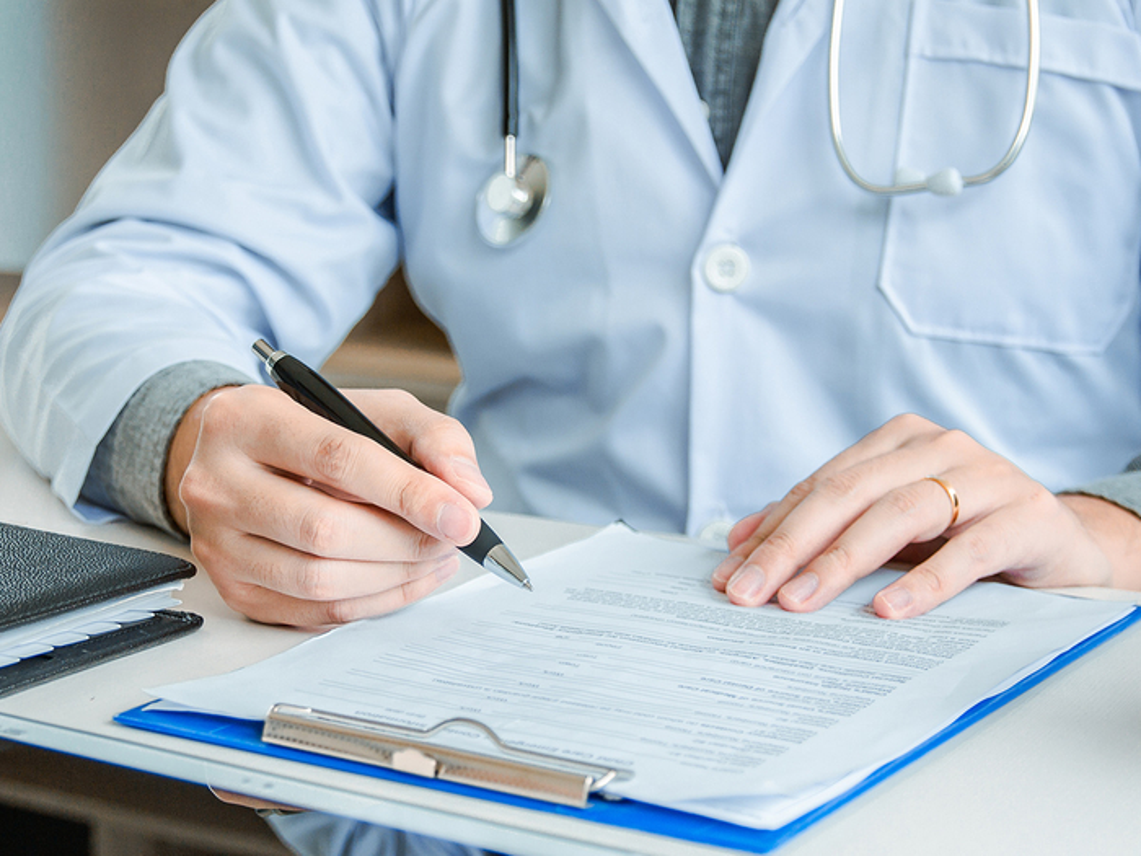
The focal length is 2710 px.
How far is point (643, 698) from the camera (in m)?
0.823
